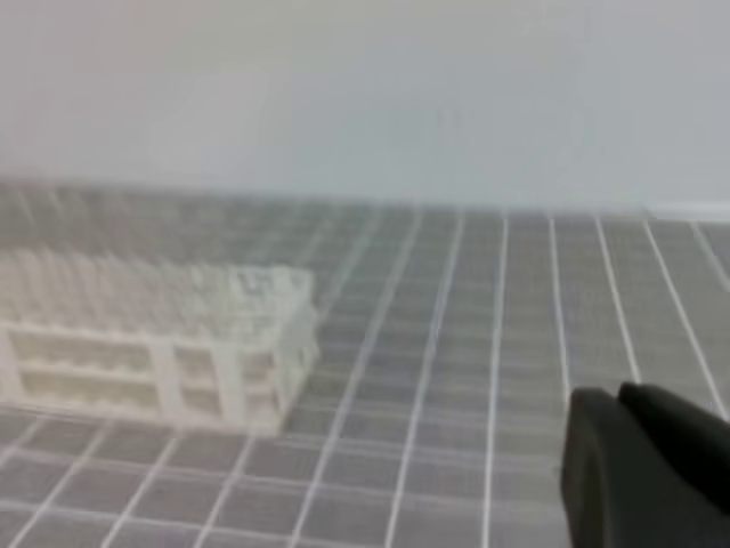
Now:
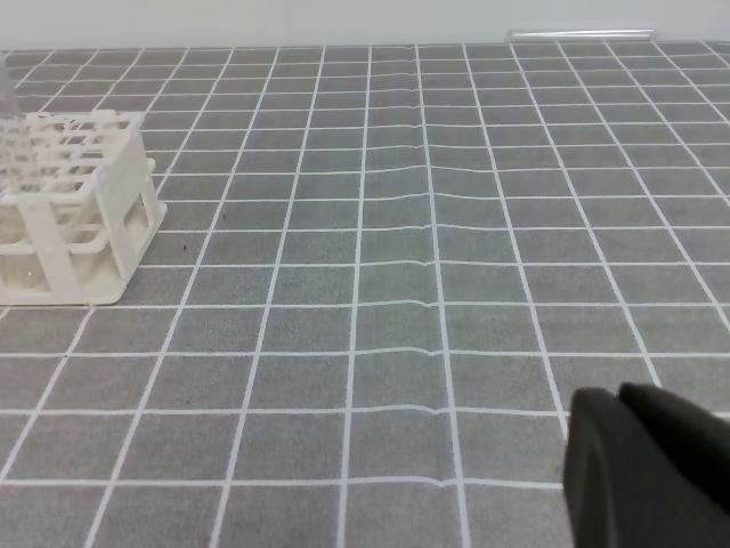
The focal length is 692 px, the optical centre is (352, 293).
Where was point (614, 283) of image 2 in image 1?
out of view
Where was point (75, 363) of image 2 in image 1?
[239, 485]
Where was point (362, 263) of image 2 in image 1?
[492, 423]
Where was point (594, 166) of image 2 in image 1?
[725, 349]
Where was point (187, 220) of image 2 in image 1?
[334, 364]
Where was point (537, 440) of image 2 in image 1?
out of view
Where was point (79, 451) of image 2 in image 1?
out of view
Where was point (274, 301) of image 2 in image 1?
[410, 451]
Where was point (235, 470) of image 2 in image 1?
out of view
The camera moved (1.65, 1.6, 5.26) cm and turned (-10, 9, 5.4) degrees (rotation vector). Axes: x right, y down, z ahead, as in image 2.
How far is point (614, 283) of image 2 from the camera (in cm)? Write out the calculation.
Match in image 1: out of view, so can't triangulate
Depth ≈ 38.3 cm
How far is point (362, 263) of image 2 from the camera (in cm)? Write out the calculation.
Match in image 1: (492, 423)
Lens distortion: small
Corrected for the turn = (492, 423) rotated by (10, -9, -5.4) degrees = (386, 291)
Shift in y = 291 - 263 = 28 px
Pixels from centre = 291 - 293 = -2 px
Depth = (focal length × move down - pixels from centre × move ahead) / shift = (692 × 1.6 - (-2) × 5.26) / 28 = (1107.2 - (-10.52)) / 28 = 1117.72 / 28 = 39.9 cm
